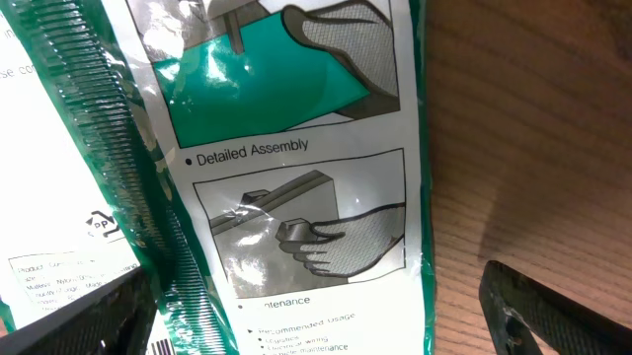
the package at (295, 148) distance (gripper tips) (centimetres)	4.4
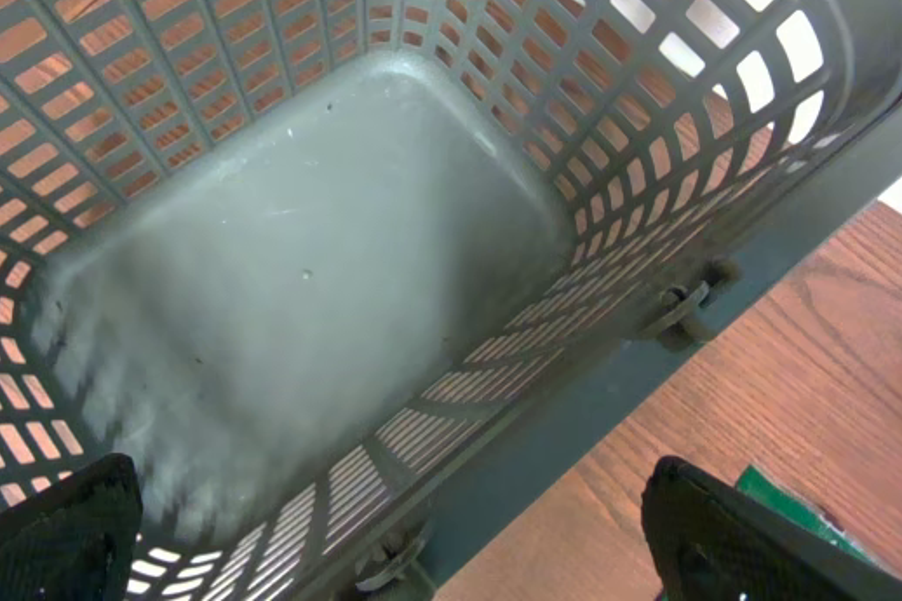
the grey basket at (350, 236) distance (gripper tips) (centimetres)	32.3
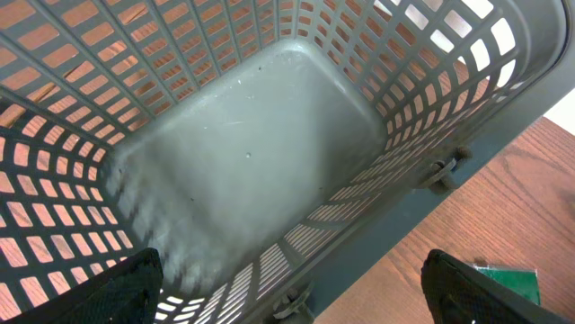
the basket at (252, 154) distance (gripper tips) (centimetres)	31.7
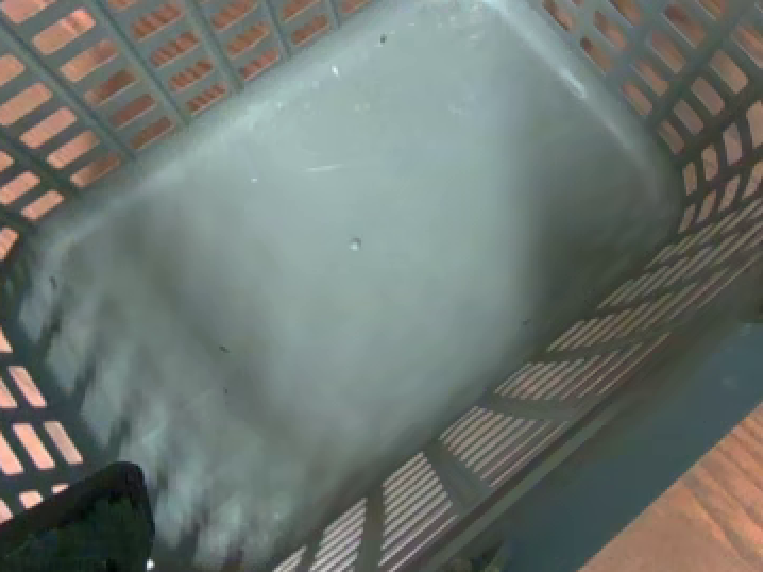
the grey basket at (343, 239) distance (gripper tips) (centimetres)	31.5
